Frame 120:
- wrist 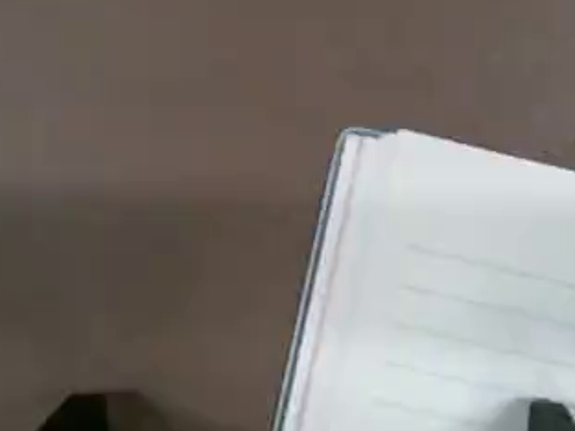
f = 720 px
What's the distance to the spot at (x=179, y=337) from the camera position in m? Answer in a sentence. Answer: In camera coordinates, the spot at (x=179, y=337) has a depth of 0.154 metres.
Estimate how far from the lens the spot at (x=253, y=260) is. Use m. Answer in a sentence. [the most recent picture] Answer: The distance between the lens and the spot at (x=253, y=260) is 0.151 metres.
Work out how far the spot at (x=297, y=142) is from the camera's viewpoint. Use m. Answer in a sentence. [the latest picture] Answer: Along the camera's viewing axis, the spot at (x=297, y=142) is 0.148 metres out.
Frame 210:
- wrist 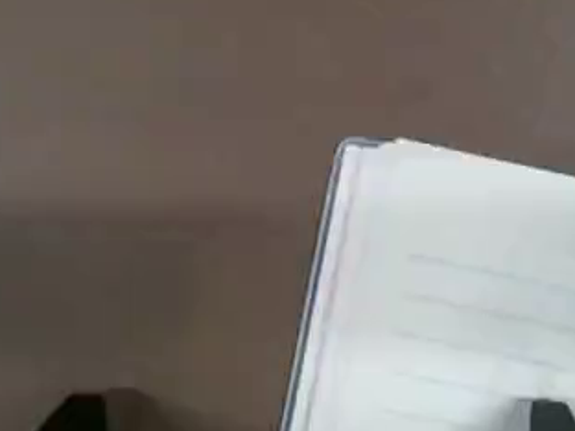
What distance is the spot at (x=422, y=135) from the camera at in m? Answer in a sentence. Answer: In this image, the depth of the spot at (x=422, y=135) is roughly 0.145 metres.
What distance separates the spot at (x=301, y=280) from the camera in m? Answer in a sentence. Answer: The range from the camera to the spot at (x=301, y=280) is 0.151 metres.
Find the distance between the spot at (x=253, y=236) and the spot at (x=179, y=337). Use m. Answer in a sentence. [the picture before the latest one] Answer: distance from the spot at (x=253, y=236) to the spot at (x=179, y=337) is roughly 0.026 metres
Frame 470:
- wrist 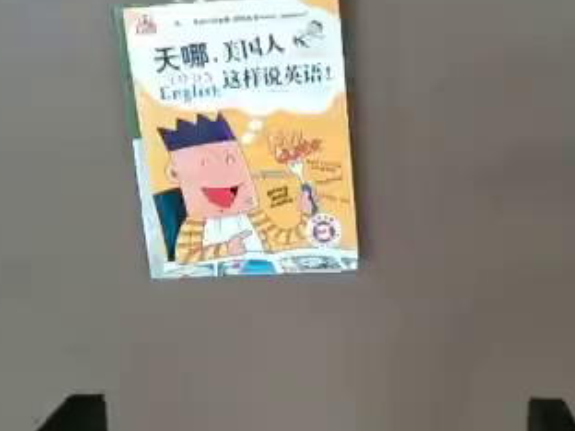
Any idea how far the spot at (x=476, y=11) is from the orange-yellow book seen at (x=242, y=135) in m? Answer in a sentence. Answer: As the crow flies, the spot at (x=476, y=11) to the orange-yellow book seen at (x=242, y=135) is 0.219 metres.
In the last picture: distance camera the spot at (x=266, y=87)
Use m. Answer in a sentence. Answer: The spot at (x=266, y=87) has a depth from the camera of 0.582 metres.
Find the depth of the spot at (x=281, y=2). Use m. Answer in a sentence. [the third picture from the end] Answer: Seen from the camera, the spot at (x=281, y=2) lies at a depth of 0.147 metres.
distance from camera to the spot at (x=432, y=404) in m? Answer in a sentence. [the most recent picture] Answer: The camera sees the spot at (x=432, y=404) at a depth of 0.681 metres.
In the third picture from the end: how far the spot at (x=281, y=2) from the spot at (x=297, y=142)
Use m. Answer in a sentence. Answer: The spot at (x=281, y=2) and the spot at (x=297, y=142) sit about 0.029 metres from each other.
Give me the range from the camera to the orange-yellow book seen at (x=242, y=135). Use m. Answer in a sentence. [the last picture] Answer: Relative to the camera, the orange-yellow book seen at (x=242, y=135) sits at a depth of 0.597 metres.
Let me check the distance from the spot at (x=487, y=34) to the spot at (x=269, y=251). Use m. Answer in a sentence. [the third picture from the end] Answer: Measured in 3D, the distance from the spot at (x=487, y=34) to the spot at (x=269, y=251) is 0.063 metres.
